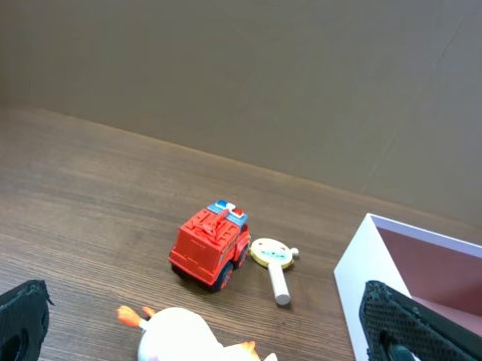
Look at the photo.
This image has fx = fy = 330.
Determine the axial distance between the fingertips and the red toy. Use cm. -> ~16.8 cm
